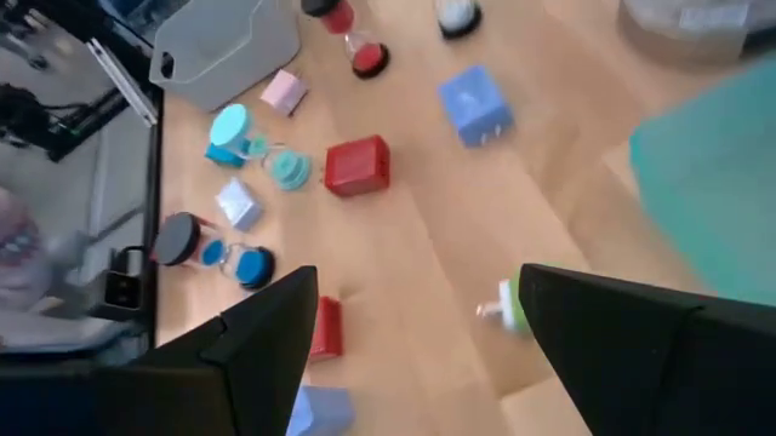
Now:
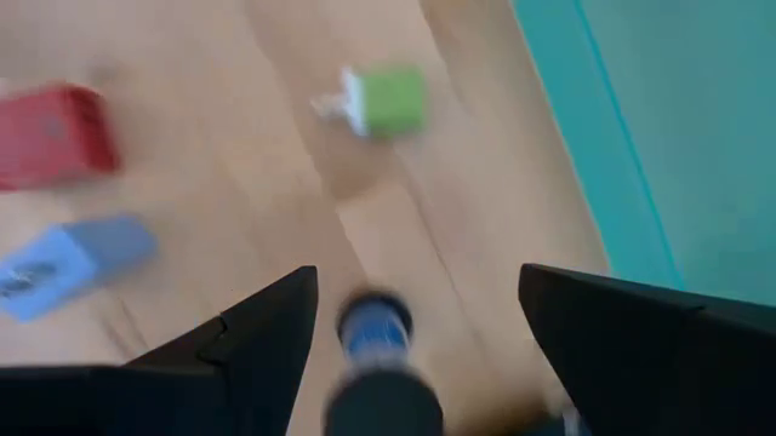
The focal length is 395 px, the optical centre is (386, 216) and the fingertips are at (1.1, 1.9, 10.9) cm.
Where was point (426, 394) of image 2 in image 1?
out of view
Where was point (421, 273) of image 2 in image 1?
out of view
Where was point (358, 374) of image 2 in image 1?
out of view
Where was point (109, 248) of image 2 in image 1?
[326, 413]
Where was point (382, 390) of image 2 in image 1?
out of view
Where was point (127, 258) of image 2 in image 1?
[334, 424]
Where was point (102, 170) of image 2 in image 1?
[332, 354]
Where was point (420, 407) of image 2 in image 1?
out of view
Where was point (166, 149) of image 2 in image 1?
[374, 342]
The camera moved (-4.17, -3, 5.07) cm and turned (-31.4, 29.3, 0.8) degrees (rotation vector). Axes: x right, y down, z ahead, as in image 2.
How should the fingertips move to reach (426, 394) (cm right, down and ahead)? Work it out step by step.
In image 1: out of view, so can't triangulate
Depth by eye ≈ 14.6 cm
Right of the camera = (x − centre x) × depth / focal length = (426 − 386) × 14.6 / 395 = 1.5 cm
Down from the camera = (y − centre y) × depth / focal length = (394 − 216) × 14.6 / 395 = 6.6 cm
From the fingertips = (right, down, depth) − fingertips = (1.5, 6.6, 14.6) − (1.1, 1.9, 10.9) = (0.4, 4.7, 3.7) cm
Would closing now pinch that exact spot? no
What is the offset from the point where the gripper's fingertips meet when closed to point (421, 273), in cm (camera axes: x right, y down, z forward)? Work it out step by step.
In image 1: out of view, so can't triangulate
Depth by eye ≈ 24.3 cm
Right of the camera = (x − centre x) × depth / focal length = (421 − 386) × 24.3 / 395 = 2.2 cm
Down from the camera = (y − centre y) × depth / focal length = (273 − 216) × 24.3 / 395 = 3.5 cm
From the fingertips = (right, down, depth) − fingertips = (2.2, 3.5, 24.3) − (1.1, 1.9, 10.9) = (1.1, 1.6, 13.4) cm
Would closing now pinch that exact spot? no
